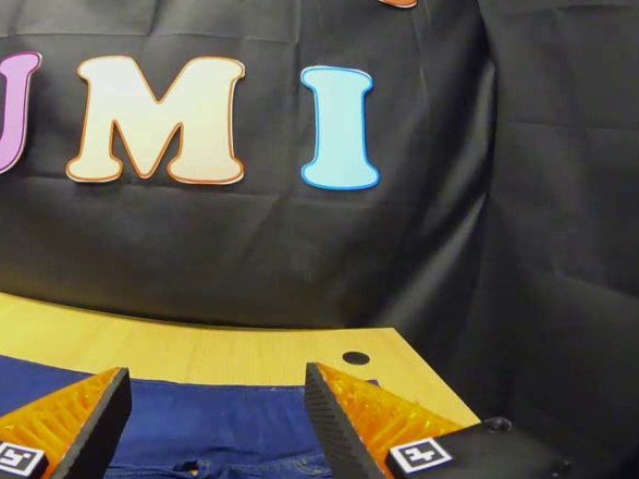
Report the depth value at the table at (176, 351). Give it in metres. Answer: approximately 0.549 meters
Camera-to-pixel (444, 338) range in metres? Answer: approximately 0.924 meters
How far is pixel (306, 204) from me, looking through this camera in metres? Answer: approximately 0.700 meters
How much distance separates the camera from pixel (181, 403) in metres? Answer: approximately 0.396 meters
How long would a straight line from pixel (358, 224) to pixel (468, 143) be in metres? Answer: approximately 0.398 meters
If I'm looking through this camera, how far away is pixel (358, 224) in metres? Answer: approximately 0.741 meters
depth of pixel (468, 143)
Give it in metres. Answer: approximately 0.821 meters
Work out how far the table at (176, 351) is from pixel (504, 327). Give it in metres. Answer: approximately 0.758 meters
